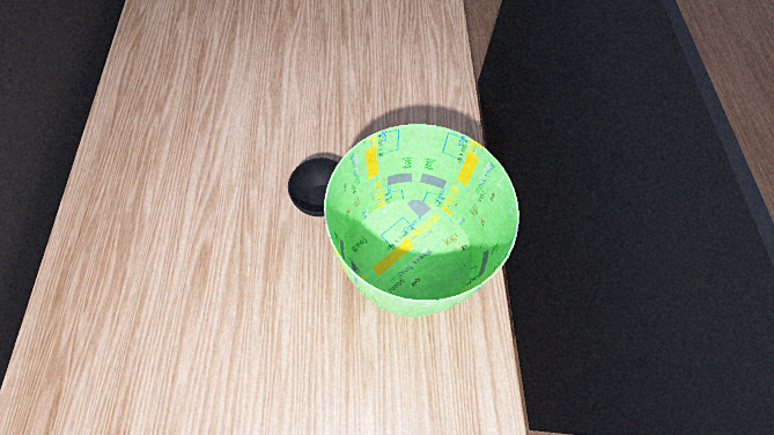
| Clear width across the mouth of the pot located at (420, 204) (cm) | 24.6 |
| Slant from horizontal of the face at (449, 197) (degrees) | 81 |
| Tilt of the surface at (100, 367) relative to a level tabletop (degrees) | 0 |
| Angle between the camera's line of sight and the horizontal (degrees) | 67 |
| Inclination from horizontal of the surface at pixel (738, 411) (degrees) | 90 |
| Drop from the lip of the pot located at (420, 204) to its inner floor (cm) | 20.2 |
